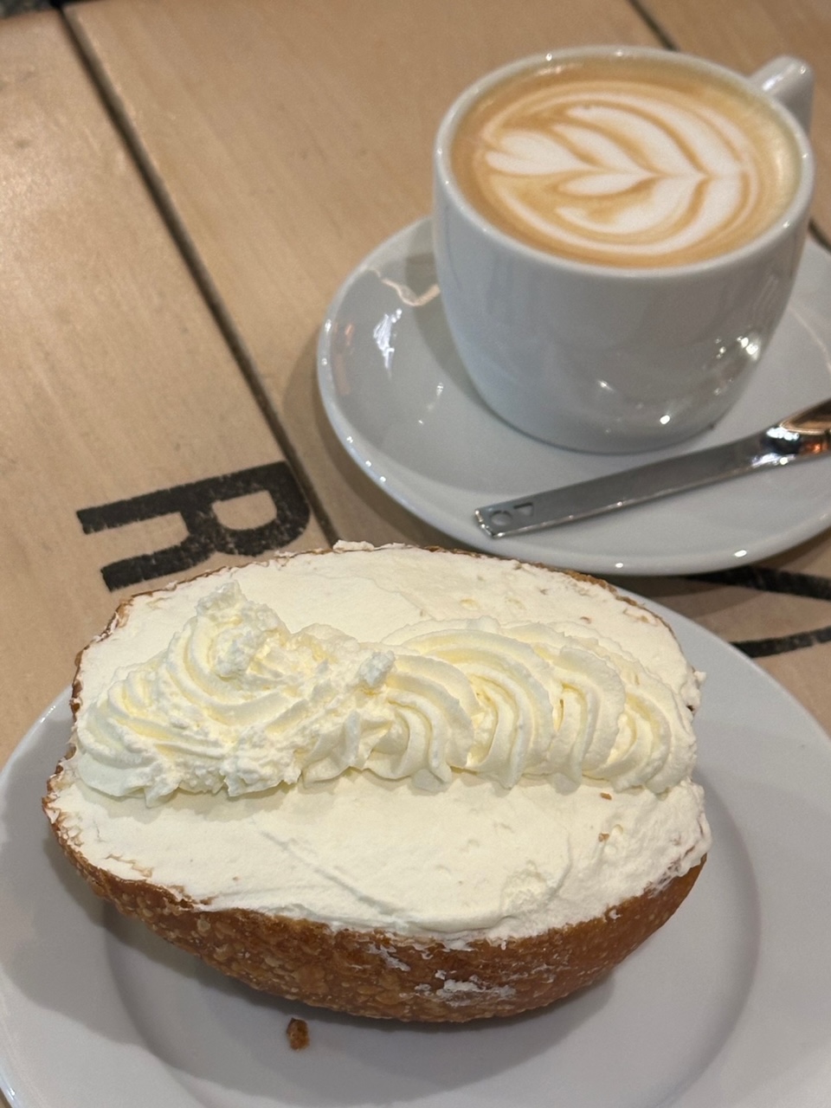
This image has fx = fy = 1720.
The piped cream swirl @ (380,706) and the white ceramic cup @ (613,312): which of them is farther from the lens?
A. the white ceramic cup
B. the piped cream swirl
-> A. the white ceramic cup
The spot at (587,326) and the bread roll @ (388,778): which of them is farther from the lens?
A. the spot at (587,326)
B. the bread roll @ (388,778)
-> A. the spot at (587,326)
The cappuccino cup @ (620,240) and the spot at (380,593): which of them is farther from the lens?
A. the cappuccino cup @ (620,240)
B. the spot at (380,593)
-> A. the cappuccino cup @ (620,240)
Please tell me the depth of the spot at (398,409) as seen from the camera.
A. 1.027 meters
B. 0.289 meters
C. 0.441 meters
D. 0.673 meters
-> C. 0.441 meters
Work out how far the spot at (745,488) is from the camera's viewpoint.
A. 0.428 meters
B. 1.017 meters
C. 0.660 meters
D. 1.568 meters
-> A. 0.428 meters
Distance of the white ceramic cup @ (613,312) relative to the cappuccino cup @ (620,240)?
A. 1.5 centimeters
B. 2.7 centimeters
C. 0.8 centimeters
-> B. 2.7 centimeters
